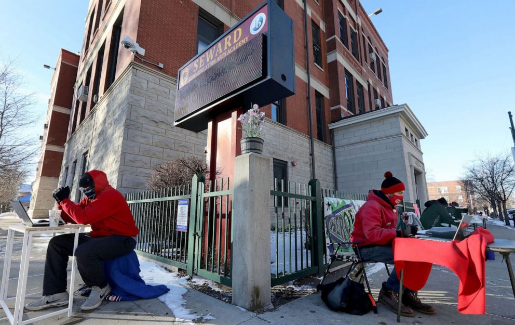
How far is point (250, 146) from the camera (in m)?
3.838
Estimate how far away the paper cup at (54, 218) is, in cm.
279.5
